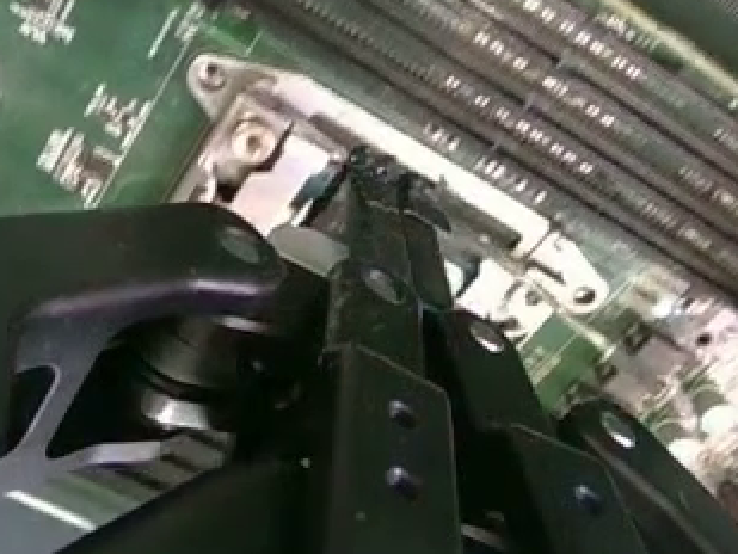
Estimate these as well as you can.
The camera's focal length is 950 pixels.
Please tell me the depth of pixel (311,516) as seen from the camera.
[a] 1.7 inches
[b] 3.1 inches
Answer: [b] 3.1 inches
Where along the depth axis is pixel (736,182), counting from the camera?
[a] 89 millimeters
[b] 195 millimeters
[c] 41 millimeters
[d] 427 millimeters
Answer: [b] 195 millimeters
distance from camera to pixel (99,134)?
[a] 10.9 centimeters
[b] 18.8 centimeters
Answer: [b] 18.8 centimeters
